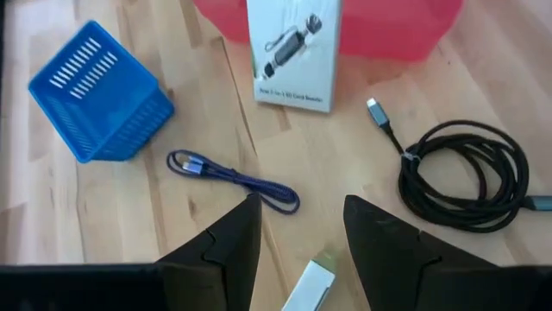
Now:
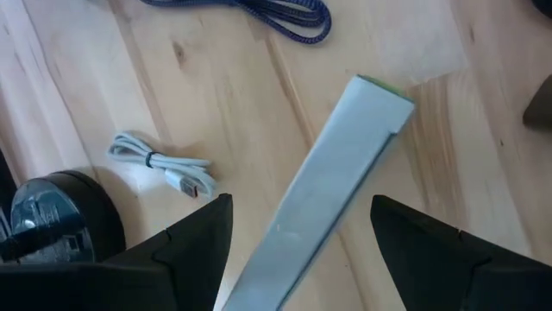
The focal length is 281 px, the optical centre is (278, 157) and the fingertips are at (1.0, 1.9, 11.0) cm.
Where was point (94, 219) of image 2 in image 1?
out of view
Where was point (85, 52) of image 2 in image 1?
[115, 197]
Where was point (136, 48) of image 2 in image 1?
[159, 199]
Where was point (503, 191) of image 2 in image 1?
out of view
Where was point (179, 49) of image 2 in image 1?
[193, 205]
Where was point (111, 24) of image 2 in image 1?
[143, 180]
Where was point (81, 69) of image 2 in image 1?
[107, 209]
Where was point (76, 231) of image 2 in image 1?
out of view
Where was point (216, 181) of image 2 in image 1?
out of view
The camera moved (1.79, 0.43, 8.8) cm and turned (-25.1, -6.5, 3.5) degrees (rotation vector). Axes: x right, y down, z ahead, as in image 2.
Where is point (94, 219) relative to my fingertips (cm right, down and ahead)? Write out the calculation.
Match in image 1: out of view, so can't triangulate
Depth ≈ 24.9 cm
Right of the camera ≈ -16.5 cm
Down from the camera ≈ 5.6 cm
From the fingertips = (right, down, depth) − fingertips = (-16.5, 5.6, 24.9) − (1.0, 1.9, 11.0) = (-17.5, 3.7, 13.9) cm
If I closed now, would that point be between the fingertips? no
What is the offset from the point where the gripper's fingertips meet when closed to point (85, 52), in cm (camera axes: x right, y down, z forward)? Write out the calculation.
Match in image 1: (115, 197)
Lens distortion: small
With the camera's turn undone = (115, 197) rotated by (25.1, 6.5, -3.5) degrees = (151, 81)
Disparity in x = 151 − 85 = 66 px
Pixels from centre = 151 − 278 = -127 px
Depth = (focal length × move right − pixels from centre × move ahead) / disparity = (281 × 1.79 − (-127) × 8.8) / 66 = (502.99 − (-1117.6)) / 66 = 1620.59 / 66 = 24.6 cm
Right of the camera ≈ -17.2 cm
Down from the camera ≈ -9.4 cm
From the fingertips = (right, down, depth) − fingertips = (-17.2, -9.4, 24.6) − (1.0, 1.9, 11.0) = (-18.2, -11.3, 13.6) cm
If I closed now, would that point be between the fingertips? no
